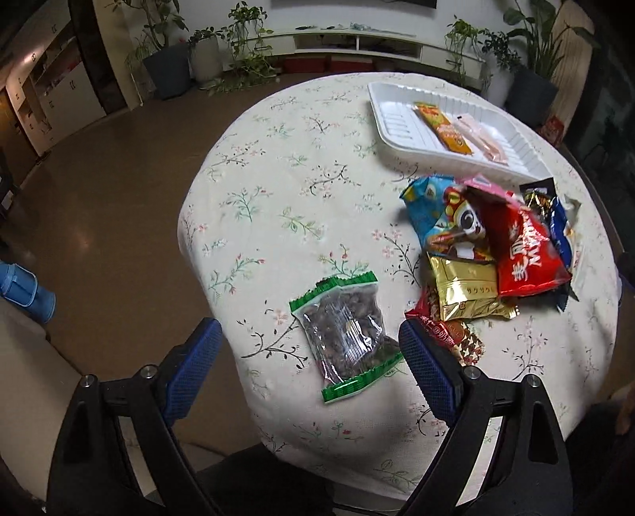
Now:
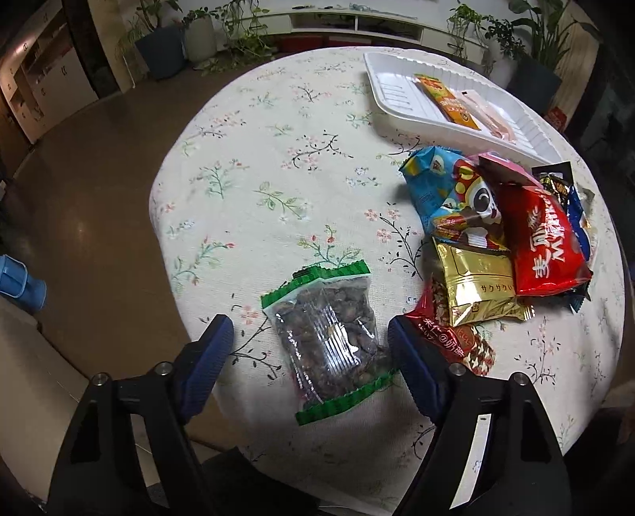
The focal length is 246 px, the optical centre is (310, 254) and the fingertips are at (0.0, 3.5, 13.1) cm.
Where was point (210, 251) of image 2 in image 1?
[244, 265]
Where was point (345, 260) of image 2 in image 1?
[356, 272]
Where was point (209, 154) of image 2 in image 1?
[235, 181]
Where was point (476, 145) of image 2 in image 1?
[469, 168]
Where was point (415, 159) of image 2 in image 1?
[412, 188]
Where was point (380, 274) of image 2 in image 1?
[385, 282]
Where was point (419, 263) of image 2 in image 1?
[417, 273]
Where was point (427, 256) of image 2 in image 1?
[423, 267]
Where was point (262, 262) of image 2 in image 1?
[289, 275]
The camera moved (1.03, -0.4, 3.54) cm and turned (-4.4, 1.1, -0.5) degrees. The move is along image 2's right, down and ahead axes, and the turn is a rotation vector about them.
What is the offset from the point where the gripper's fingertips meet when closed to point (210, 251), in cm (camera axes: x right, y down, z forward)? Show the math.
Same point in image 1: (244, 265)
Lens distortion: too large to triangulate
Depth by eye ≈ 15.7 cm
Right of the camera ≈ -6.8 cm
Down from the camera ≈ -0.2 cm
Offset = (right, down, depth) - fingertips = (-6.8, -0.2, 15.7) - (0.0, 3.5, 13.1) = (-6.8, -3.7, 2.6) cm
Between the fingers? no
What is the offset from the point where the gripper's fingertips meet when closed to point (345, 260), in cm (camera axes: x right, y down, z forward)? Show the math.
Same point in image 1: (356, 272)
Lens distortion: small
Without the rotation = (356, 272) rotated by (4.4, -1.1, 0.5) degrees = (351, 253)
Shift in y = 253 - 260 = -7 px, too small to triangulate
Depth by eye ≈ 15.1 cm
Right of the camera = (x - centre x) × depth / focal length = (345 - 310) × 15.1 / 246 = 2.1 cm
Down from the camera = (y - centre y) × depth / focal length = (260 - 254) × 15.1 / 246 = 0.4 cm
Offset = (right, down, depth) - fingertips = (2.1, 0.4, 15.1) - (0.0, 3.5, 13.1) = (2.1, -3.1, 2.0) cm
Between the fingers? no
